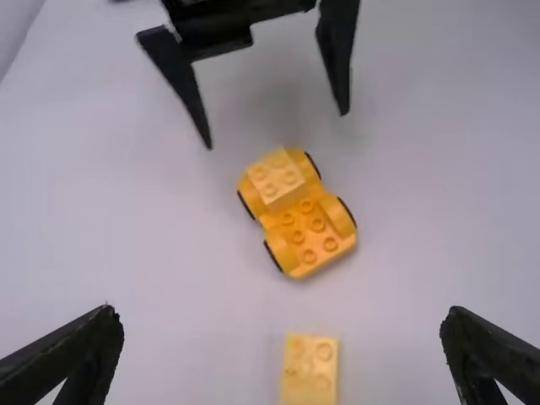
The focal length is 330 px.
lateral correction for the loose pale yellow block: right
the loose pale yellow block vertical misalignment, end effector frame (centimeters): 10 down
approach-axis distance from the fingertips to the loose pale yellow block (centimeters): 6
